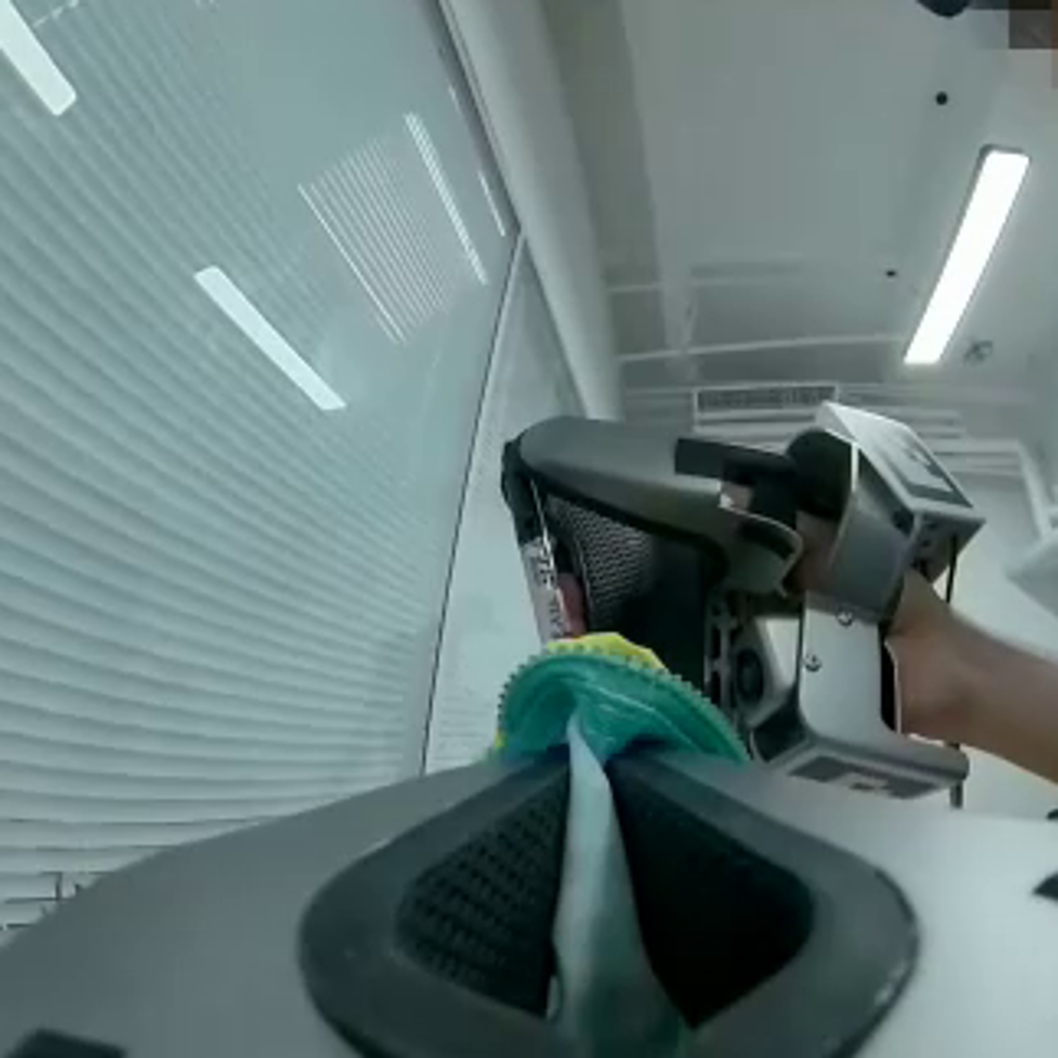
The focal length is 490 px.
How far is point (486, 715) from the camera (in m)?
0.997
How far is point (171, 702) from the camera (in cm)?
36.4
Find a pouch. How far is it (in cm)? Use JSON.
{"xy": [610, 705], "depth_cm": 10.0}
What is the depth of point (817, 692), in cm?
12.7
